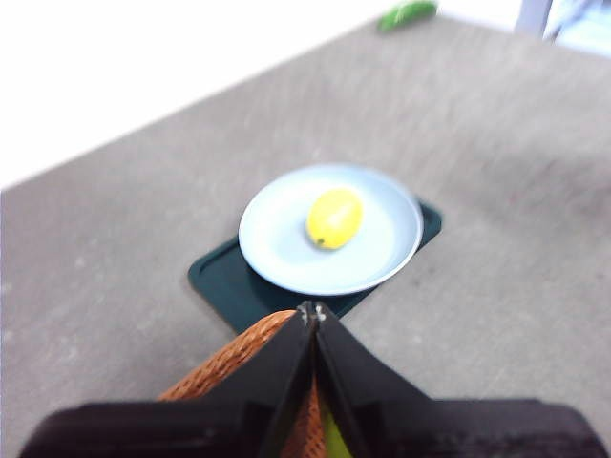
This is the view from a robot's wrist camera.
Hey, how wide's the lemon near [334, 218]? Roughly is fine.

Probably around 7 centimeters.

